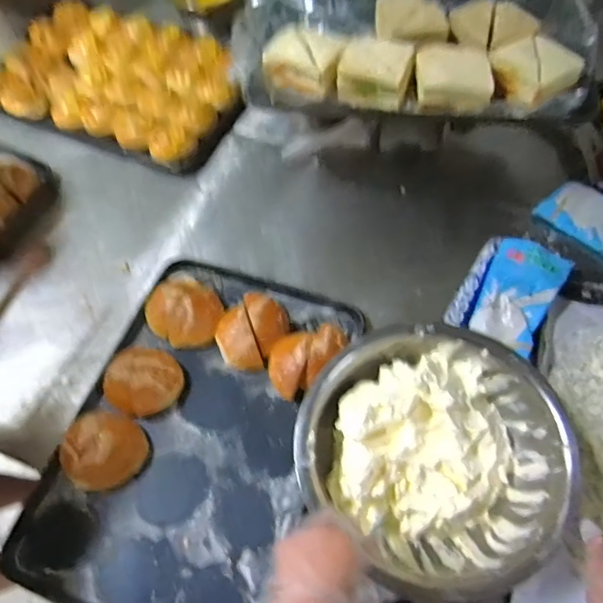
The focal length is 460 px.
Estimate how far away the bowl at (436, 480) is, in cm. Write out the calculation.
Edges: (293, 462), (580, 462)
True size ≈ 42.1 cm
Apparent size = 580 - 293 = 287 px
Distance = focal length · true size / apparent size = 460 · 42.1 / 287 = 67.5 cm
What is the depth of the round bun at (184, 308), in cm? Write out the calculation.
Edges: (144, 312), (224, 312)
True size ≈ 14.4 cm
Apparent size = 224 - 144 = 80 px
Distance = focal length · true size / apparent size = 460 · 14.4 / 80 = 82.8 cm
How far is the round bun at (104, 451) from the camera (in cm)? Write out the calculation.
Edges: (58, 451), (151, 451)
True size ≈ 14.6 cm
Apparent size = 151 - 58 = 93 px
Distance = focal length · true size / apparent size = 460 · 14.6 / 93 = 72.2 cm
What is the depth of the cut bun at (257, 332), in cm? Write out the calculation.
Edges: (273, 297), (226, 365)
True size ≈ 14.4 cm
Apparent size = √((273 - 226)² + (365 - 297)²) = 83 px
Distance = focal length · true size / apparent size = 460 · 14.4 / 83 = 79.8 cm
